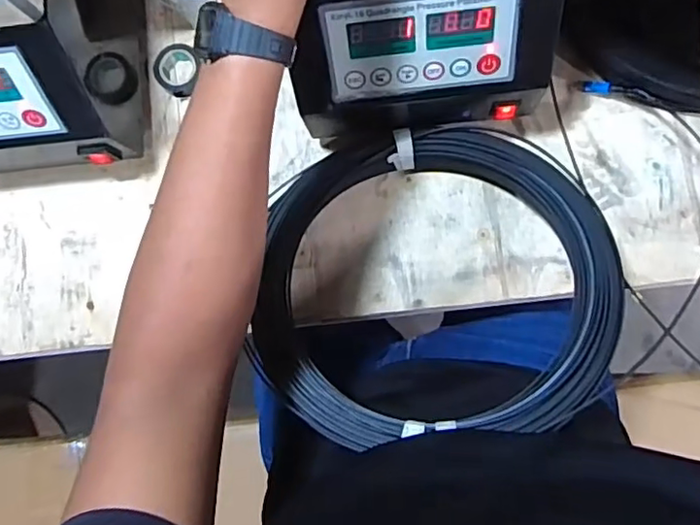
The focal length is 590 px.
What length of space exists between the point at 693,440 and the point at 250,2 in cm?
67.6

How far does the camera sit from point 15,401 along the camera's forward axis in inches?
62.13

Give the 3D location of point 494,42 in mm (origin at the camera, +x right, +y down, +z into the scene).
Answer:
(116, -177, 467)

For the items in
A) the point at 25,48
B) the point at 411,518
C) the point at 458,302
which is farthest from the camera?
the point at 458,302

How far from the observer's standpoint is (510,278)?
1.953 ft

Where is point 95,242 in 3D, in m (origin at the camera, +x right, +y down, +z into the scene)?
(-0.272, -0.022, 0.634)

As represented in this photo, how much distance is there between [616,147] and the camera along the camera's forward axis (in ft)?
1.95

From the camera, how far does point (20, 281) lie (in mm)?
639

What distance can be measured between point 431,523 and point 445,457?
0.09 meters

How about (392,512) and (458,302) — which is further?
(458,302)

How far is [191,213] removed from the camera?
1.162ft

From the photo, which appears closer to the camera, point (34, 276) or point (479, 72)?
point (479, 72)

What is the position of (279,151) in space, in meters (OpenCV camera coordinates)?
(-0.076, -0.119, 0.627)

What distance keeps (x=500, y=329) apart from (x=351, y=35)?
13.64 inches

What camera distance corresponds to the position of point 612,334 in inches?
18.60

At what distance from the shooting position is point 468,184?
607 millimetres

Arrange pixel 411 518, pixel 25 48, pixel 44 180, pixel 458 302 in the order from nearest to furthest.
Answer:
pixel 411 518 < pixel 25 48 < pixel 458 302 < pixel 44 180

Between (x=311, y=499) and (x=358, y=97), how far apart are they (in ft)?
1.05

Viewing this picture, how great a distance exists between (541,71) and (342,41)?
167mm

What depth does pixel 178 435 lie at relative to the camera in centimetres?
34.0

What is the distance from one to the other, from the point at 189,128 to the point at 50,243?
1.193ft

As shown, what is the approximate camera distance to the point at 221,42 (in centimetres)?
34.1

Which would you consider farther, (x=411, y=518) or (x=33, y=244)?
(x=33, y=244)
